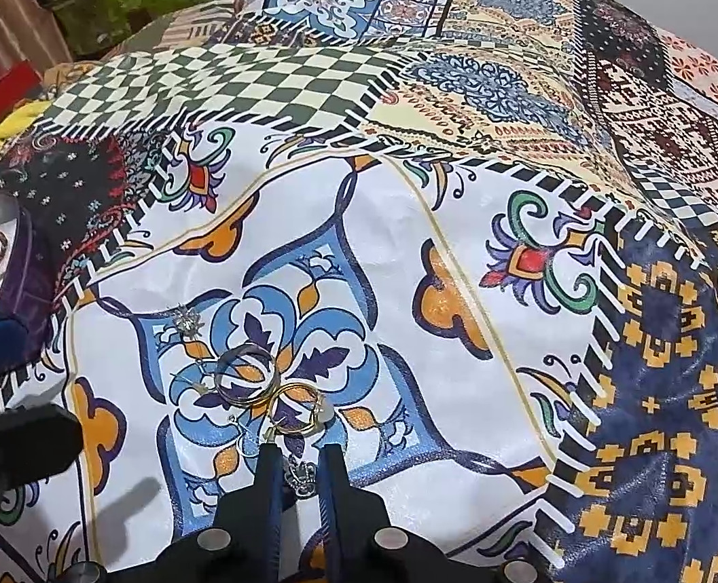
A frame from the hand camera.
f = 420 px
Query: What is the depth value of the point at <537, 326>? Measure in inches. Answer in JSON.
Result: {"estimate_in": 5.1}
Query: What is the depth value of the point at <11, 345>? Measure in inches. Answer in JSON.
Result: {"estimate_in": 3.9}
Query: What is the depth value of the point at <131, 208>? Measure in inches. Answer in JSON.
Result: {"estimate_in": 7.1}
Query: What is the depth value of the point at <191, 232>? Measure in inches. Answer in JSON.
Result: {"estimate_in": 6.4}
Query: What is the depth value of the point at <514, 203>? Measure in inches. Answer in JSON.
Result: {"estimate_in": 5.7}
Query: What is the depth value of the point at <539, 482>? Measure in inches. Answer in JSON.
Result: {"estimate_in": 4.2}
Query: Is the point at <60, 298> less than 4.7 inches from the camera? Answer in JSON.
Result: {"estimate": false}
